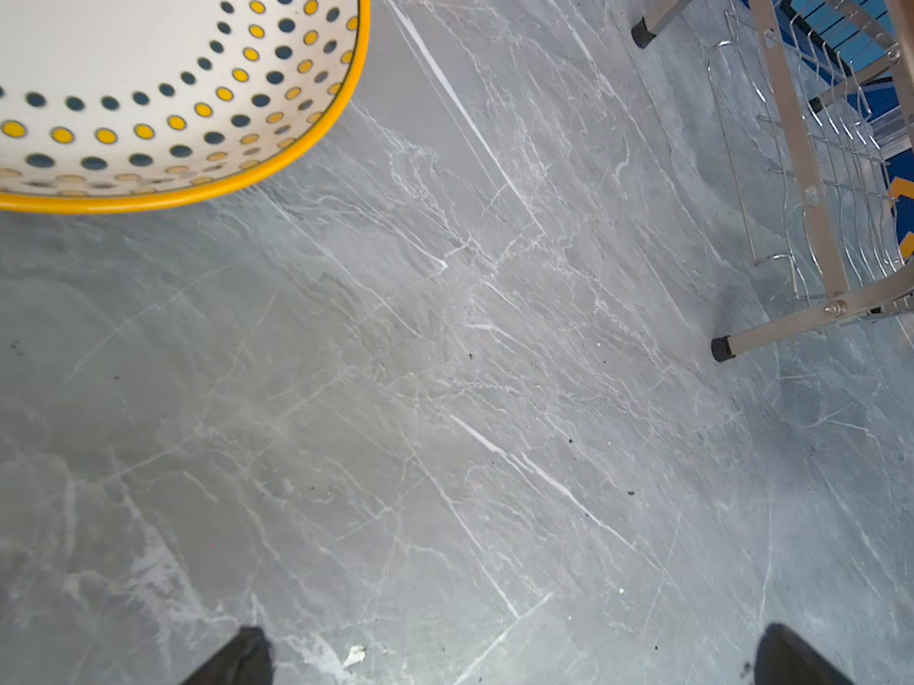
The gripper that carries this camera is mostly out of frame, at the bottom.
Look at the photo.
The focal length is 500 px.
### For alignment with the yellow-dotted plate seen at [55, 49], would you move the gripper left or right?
left

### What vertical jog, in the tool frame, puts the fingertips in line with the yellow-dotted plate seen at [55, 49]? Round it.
10 cm up

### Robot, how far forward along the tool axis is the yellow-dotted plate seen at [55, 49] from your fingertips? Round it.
approx. 12 cm

